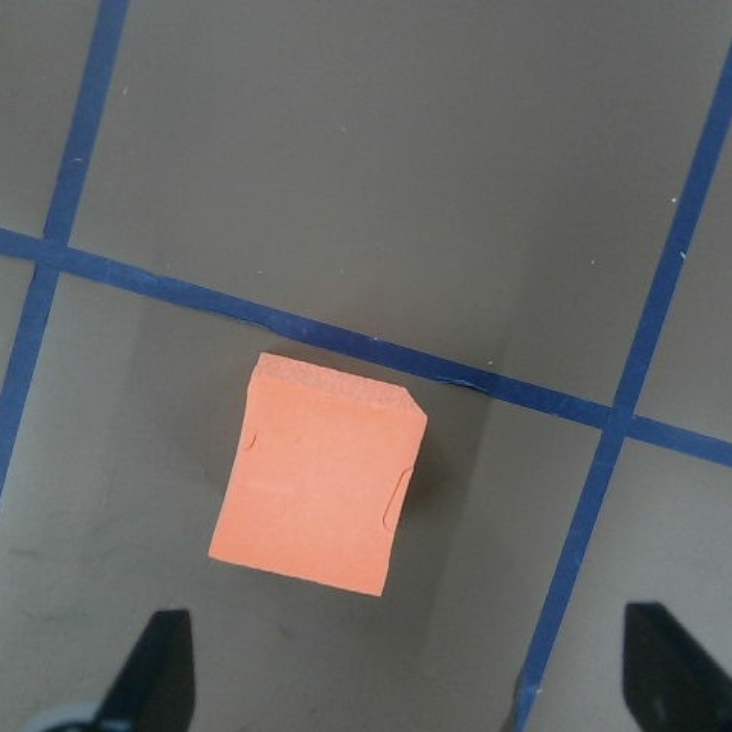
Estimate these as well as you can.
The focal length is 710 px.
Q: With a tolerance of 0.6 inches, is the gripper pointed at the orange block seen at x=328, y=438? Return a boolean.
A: False
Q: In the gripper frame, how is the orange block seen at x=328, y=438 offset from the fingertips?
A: 0.8 inches left, 1.1 inches up, 2.6 inches forward
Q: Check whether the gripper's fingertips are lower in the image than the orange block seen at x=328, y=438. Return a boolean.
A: True
